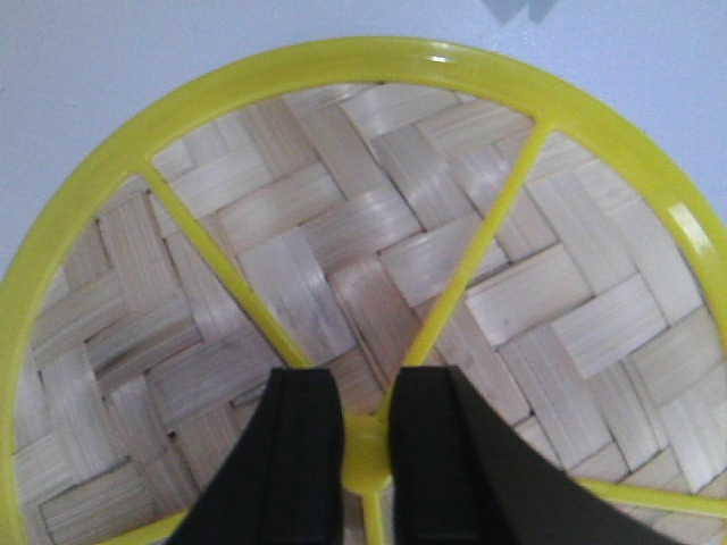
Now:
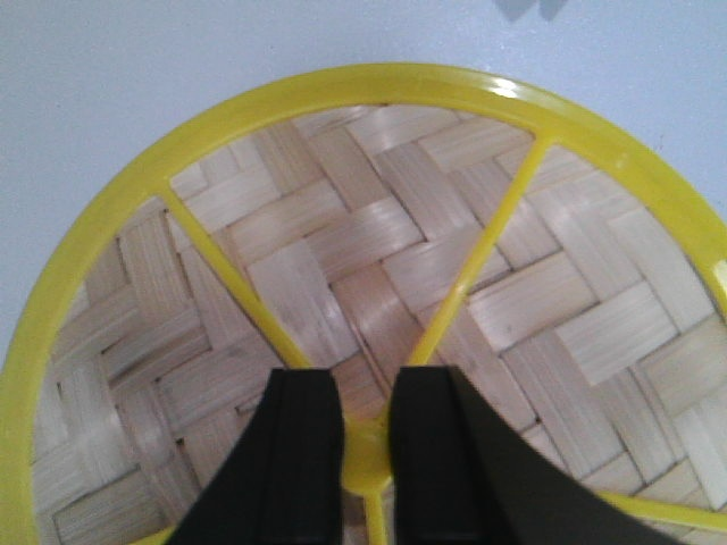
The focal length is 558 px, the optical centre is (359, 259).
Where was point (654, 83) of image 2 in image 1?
[635, 82]
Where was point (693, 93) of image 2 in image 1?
[671, 92]
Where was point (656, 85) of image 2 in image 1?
[636, 85]
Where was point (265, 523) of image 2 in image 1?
on the gripper
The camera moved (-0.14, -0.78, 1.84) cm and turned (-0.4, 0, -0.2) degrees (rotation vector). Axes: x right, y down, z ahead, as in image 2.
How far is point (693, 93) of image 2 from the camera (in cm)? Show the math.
In image 1: (671, 92)
Lens distortion: small
With the camera's turn undone = (671, 92) rotated by (0.4, 0, 0.2) degrees = (672, 89)
Parallax in x = 672 − 693 = -21 px
Pixels from centre = 672 − 359 = 313 px
Depth = (focal length × move right − pixels from centre × move ahead) ÷ parallax = (558 × (-0.14) − 313 × 1.84) ÷ (-21) = (-78.12 − 575.92) ÷ (-21) = -654.04 ÷ (-21) = 31.1 cm
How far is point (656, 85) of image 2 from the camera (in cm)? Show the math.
In image 1: (636, 85)
Lens distortion: small
With the camera's turn undone = (636, 85) rotated by (0.4, 0, 0.2) degrees = (637, 82)
Parallax in x = 637 − 656 = -19 px
Pixels from centre = 637 − 359 = 278 px
Depth = (focal length × move right − pixels from centre × move ahead) ÷ parallax = (558 × (-0.14) − 278 × 1.84) ÷ (-19) = (-78.12 − 511.52) ÷ (-19) = -589.64 ÷ (-19) = 31.0 cm
